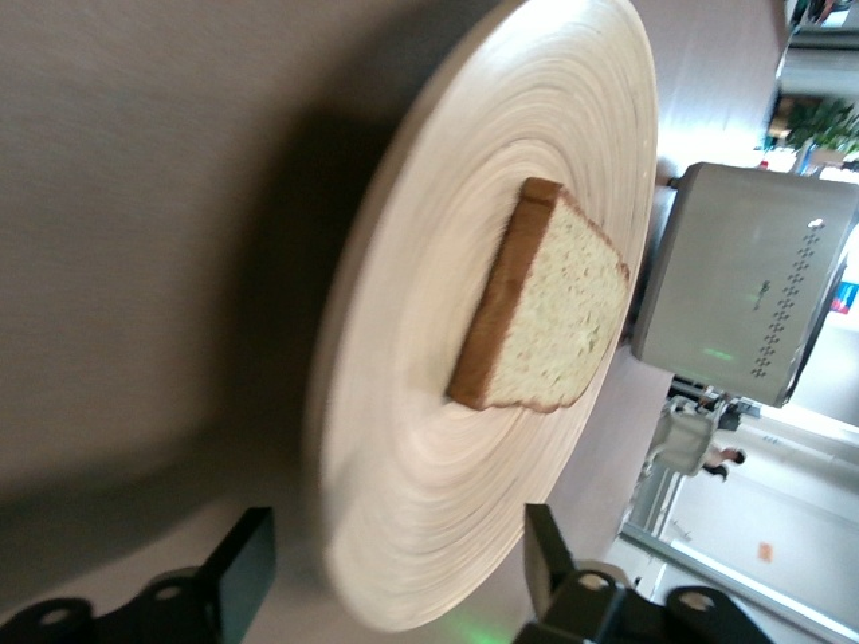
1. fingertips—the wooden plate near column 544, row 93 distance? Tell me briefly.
My estimate: 174 millimeters.
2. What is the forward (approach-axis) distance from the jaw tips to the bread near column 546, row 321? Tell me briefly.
Looks like 115 millimeters.
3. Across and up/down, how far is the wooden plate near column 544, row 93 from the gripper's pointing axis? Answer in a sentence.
It's 55 millimeters right and 153 millimeters up in the gripper's frame.
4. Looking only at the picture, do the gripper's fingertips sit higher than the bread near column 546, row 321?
No.
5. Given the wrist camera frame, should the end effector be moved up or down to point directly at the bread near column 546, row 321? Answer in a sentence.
That's a move up.
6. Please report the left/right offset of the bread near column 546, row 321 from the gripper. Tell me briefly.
For the bread near column 546, row 321: 70 millimeters right.
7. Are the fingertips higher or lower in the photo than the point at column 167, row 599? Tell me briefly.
The fingertips are higher in the photo.
